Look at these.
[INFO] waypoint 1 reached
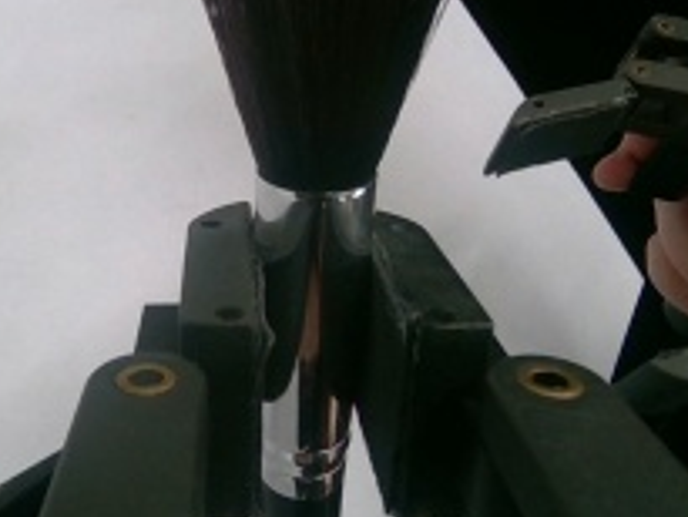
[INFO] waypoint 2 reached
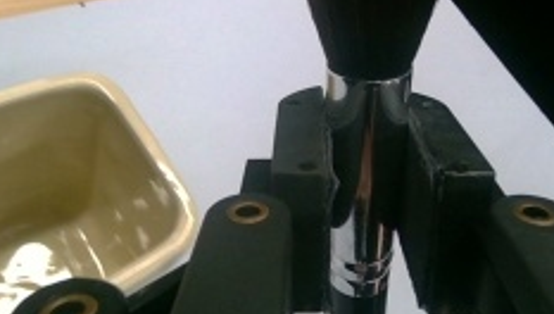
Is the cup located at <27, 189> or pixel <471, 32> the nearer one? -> Going with the cup located at <27, 189>.
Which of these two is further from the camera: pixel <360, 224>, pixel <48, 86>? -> Pixel <48, 86> lies farther out.
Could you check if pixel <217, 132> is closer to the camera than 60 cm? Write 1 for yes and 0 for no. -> 1
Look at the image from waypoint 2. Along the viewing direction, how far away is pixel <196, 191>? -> 32.8 cm or so.
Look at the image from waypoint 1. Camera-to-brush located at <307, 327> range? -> I'd estimate 9.1 cm.
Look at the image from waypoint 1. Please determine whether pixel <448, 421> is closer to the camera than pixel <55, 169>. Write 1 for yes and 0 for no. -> 1
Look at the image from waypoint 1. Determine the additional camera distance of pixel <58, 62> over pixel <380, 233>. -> That's about 11.9 cm.
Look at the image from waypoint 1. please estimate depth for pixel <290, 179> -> I'd say 8.3 cm.
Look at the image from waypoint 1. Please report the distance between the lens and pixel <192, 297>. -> Maybe 8.0 cm.
